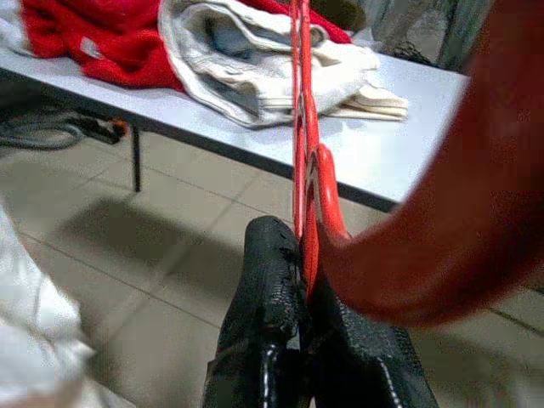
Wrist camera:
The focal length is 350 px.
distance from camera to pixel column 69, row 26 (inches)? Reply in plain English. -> The depth of pixel column 69, row 26 is 16.1 inches.
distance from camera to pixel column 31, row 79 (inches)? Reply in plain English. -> The depth of pixel column 31, row 79 is 14.5 inches.
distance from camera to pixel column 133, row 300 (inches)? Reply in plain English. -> The depth of pixel column 133, row 300 is 37.5 inches.
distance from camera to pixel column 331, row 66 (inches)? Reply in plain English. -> The depth of pixel column 331, row 66 is 16.9 inches.
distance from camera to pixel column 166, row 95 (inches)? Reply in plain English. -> The depth of pixel column 166, row 95 is 15.1 inches.
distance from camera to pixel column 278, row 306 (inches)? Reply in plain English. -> The depth of pixel column 278, row 306 is 2.6 inches.
